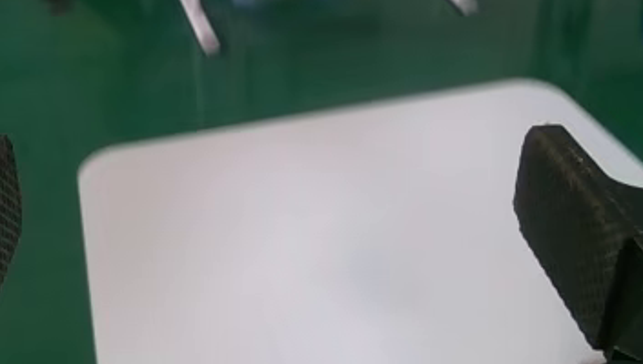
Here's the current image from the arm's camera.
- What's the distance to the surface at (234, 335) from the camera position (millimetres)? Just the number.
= 688
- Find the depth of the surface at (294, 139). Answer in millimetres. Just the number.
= 918
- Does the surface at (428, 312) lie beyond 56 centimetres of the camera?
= Yes.
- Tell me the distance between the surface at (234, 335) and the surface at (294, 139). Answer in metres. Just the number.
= 0.295
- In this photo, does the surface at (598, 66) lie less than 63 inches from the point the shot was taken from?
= No.
